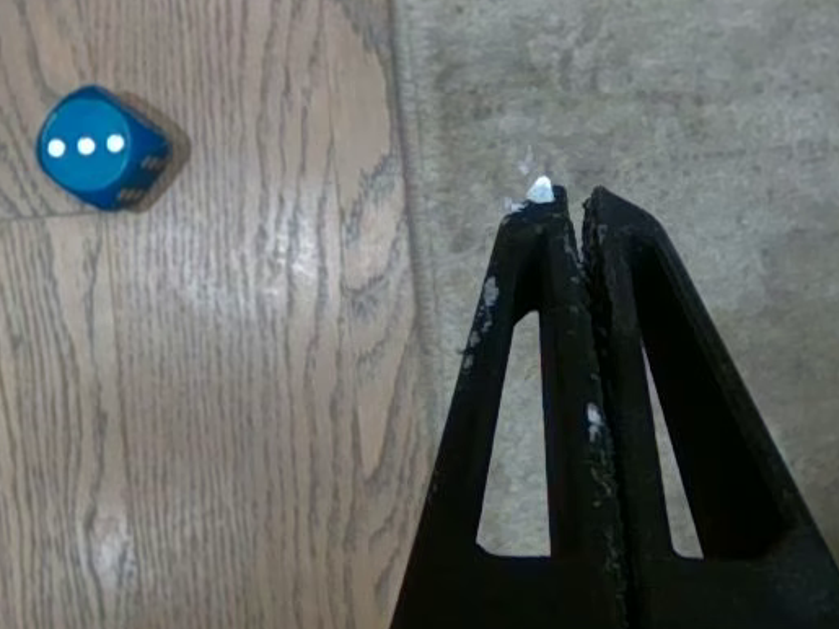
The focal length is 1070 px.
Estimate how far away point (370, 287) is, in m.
0.567
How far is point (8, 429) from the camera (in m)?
0.572
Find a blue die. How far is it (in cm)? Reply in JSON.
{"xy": [105, 153], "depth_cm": 51.6}
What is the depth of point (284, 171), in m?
0.567
